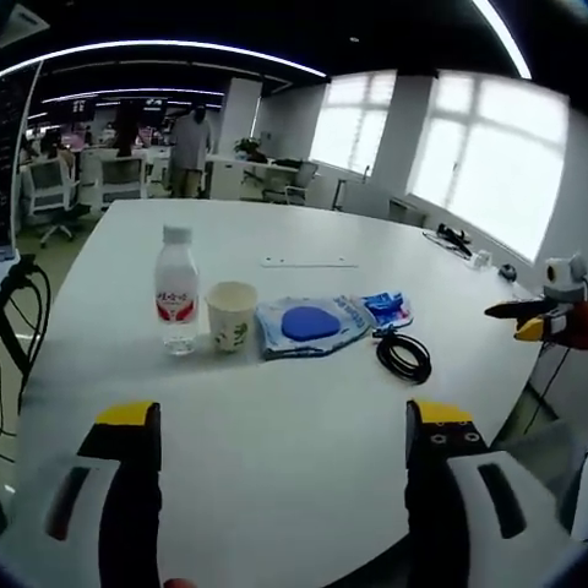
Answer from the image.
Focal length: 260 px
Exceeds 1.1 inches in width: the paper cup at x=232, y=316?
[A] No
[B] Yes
[B] Yes
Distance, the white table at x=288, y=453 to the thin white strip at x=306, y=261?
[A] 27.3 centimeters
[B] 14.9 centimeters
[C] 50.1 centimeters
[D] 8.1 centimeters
[C] 50.1 centimeters
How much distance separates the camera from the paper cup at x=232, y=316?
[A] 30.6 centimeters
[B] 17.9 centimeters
[A] 30.6 centimeters
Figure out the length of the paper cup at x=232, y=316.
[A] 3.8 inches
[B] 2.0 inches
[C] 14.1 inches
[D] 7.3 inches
[A] 3.8 inches
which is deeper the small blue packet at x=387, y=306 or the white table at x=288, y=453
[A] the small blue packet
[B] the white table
[A] the small blue packet
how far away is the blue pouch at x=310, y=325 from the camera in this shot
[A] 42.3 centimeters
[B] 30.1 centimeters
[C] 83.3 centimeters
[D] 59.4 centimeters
[A] 42.3 centimeters
